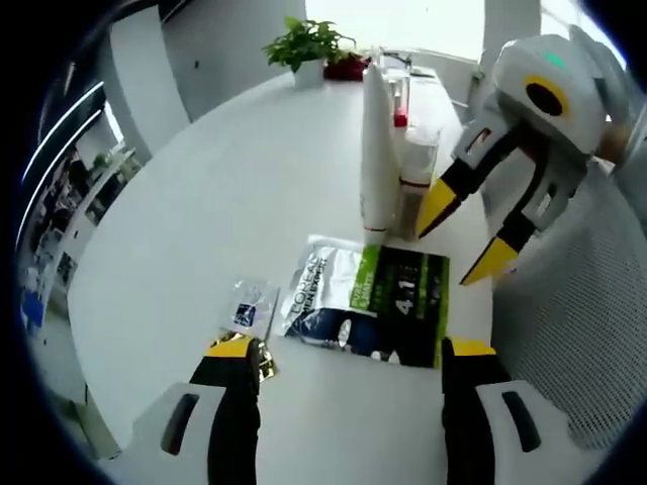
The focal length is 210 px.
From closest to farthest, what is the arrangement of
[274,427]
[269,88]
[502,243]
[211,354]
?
[211,354] < [502,243] < [274,427] < [269,88]

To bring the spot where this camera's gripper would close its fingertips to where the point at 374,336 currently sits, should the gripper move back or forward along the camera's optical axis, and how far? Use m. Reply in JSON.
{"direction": "forward", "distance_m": 0.053}

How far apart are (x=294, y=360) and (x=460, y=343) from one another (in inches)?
5.65

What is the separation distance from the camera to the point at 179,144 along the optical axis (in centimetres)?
57.0

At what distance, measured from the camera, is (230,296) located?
213 mm

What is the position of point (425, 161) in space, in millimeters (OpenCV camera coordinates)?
(64, -69, 150)

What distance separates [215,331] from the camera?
19.0 cm

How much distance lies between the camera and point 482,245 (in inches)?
8.72

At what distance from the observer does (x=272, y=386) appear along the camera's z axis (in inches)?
6.25

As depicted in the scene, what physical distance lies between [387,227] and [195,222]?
0.300 metres

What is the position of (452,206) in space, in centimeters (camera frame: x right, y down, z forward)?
(8.0, -3.1, 14.1)

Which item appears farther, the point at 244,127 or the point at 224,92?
the point at 224,92

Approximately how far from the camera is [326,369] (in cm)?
16.7

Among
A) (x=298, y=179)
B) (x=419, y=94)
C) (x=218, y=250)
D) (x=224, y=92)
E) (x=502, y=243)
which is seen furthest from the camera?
(x=224, y=92)

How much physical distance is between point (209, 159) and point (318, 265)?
43.2 centimetres

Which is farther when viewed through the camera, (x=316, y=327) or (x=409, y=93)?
(x=409, y=93)

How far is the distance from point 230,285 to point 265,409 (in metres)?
0.142

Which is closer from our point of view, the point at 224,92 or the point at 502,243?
the point at 502,243

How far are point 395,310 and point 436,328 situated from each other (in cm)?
4.3

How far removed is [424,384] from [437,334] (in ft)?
0.156

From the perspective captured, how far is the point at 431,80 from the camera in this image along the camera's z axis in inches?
29.82

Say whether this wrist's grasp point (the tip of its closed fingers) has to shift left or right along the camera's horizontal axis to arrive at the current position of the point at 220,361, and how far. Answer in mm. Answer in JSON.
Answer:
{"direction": "left", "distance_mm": 51}

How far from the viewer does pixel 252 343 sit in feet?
0.315

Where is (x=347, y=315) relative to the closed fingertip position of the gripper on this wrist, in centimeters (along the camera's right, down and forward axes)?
(0.6, 1.1, 6.6)

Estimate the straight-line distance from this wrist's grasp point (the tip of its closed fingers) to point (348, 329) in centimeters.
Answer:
6.4

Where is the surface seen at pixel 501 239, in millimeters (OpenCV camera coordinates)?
(106, -6, 115)

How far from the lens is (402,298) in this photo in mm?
195
